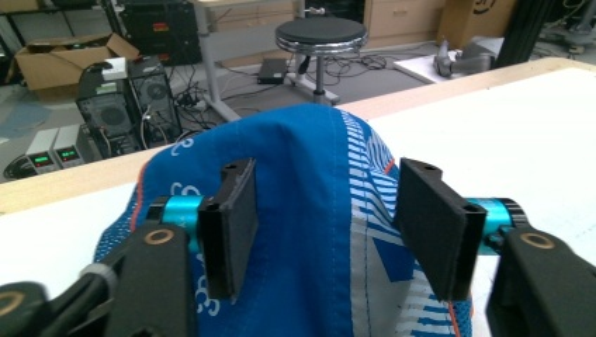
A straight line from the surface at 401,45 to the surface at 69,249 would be 3.06 meters long.
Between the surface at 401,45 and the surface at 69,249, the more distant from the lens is the surface at 401,45.
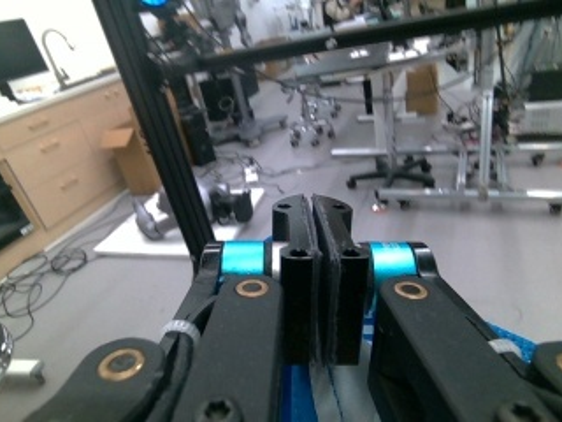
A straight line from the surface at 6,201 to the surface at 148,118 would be 1.73 meters long.
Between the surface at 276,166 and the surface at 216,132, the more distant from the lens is the surface at 216,132.
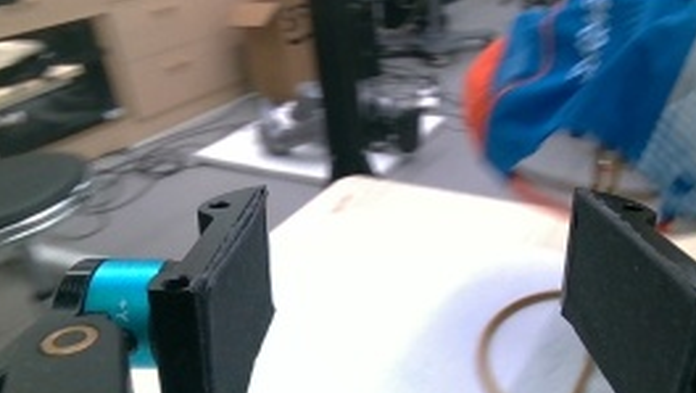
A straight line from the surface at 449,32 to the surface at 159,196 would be 2.25 meters long.
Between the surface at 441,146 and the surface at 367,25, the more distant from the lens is the surface at 367,25.
